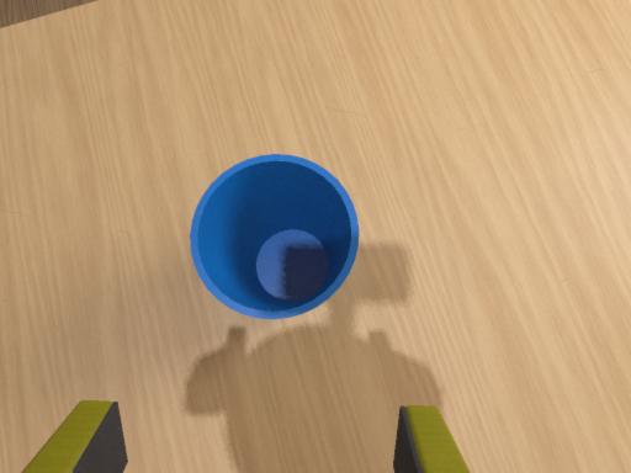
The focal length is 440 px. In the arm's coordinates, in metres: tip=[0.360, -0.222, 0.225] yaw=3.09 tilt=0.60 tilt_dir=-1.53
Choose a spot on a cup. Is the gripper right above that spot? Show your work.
Cup: pixel (274, 237)
Going straight down, the gripper lands at: (302, 378)
Offset right in the picture: about -0.017 m
Offset up in the picture: about 0.077 m
Picture right, in the arm's axes = (cos(yaw), sin(yaw)) = (cos(3.09), sin(3.09)) = (-0.999, 0.052)
Picture up, in the arm's axes = (-sin(yaw), cos(yaw)) = (-0.052, -0.999)
Move = offset right * picture right + offset up * picture up = -0.017 * (-0.999, 0.052) + 0.077 * (-0.052, -0.999) = (0.013, -0.078) m
Target = tip + move = (0.360, -0.222) + (0.013, -0.078) = (0.373, -0.300) m
Length of the move = sqrt(0.013^2 + (-0.078)^2) = 0.079 m
Lined up (within 0.02 m)? 0.079 >= 0.02, so no
